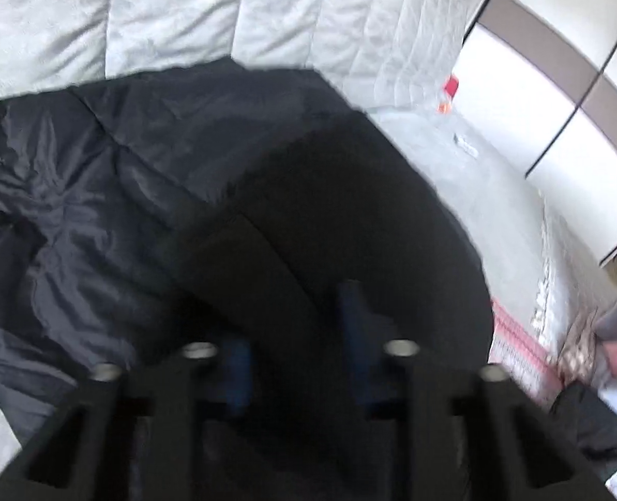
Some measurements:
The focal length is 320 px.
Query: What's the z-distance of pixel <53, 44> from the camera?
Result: 15.2 centimeters
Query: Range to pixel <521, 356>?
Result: 43.0 centimeters
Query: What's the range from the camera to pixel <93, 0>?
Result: 15.4 centimeters
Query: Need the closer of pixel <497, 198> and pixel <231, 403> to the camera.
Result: pixel <231, 403>
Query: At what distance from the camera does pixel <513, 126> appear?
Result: 150.5 centimeters
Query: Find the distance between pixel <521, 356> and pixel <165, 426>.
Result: 55.9 centimeters
